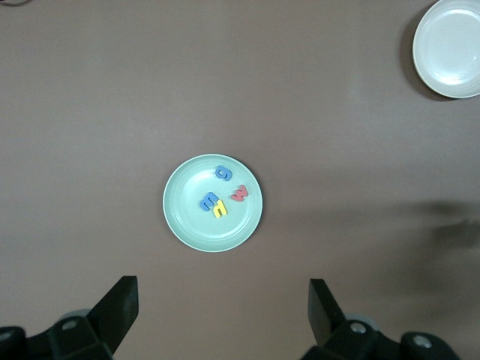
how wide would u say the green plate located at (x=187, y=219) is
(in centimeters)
Around 20.0 cm across.
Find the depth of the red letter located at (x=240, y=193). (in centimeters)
The red letter located at (x=240, y=193) sits about 60.0 cm away.
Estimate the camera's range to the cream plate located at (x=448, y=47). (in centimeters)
57.7 cm, roughly.
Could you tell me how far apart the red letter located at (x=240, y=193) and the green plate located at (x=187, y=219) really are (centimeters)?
approx 12.3 cm
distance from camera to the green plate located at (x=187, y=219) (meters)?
I'd estimate 0.604 m.
